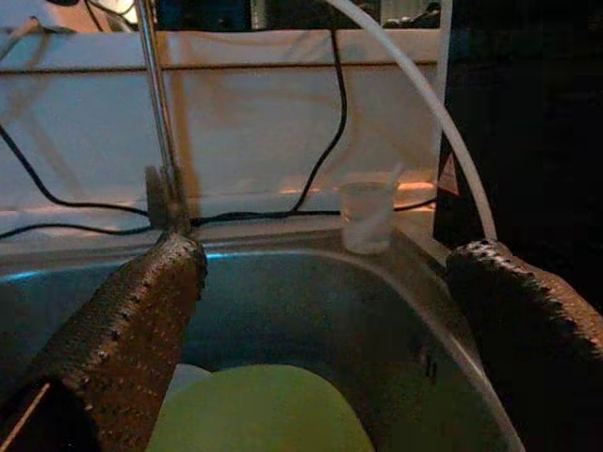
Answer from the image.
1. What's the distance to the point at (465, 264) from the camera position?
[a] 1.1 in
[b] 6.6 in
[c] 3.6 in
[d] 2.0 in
c
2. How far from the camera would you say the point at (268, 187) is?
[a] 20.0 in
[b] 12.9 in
a
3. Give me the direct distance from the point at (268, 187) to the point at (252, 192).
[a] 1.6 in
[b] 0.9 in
b
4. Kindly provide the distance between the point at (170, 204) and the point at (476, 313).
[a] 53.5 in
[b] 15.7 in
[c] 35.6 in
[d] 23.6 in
b
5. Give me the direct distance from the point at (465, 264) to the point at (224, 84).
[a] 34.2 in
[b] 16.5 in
b
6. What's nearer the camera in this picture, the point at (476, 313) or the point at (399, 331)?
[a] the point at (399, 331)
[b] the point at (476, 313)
b
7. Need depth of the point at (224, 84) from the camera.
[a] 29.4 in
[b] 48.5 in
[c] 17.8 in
c
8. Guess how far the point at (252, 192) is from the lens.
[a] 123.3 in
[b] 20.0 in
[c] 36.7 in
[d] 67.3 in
b
